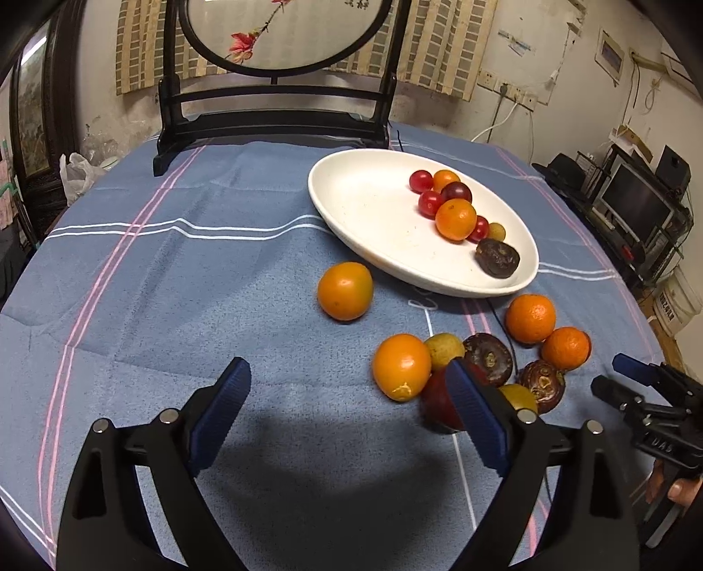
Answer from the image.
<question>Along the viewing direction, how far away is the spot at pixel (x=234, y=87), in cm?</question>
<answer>28.7 centimetres</answer>
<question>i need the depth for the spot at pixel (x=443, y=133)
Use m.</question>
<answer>0.980 metres</answer>
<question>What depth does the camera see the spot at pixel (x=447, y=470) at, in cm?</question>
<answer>12.4 centimetres</answer>
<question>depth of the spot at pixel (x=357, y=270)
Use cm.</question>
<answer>17.6 centimetres</answer>
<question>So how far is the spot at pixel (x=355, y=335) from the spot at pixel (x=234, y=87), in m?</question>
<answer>0.383 metres</answer>
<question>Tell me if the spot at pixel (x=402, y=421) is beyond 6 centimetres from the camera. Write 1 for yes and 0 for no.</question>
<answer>1</answer>
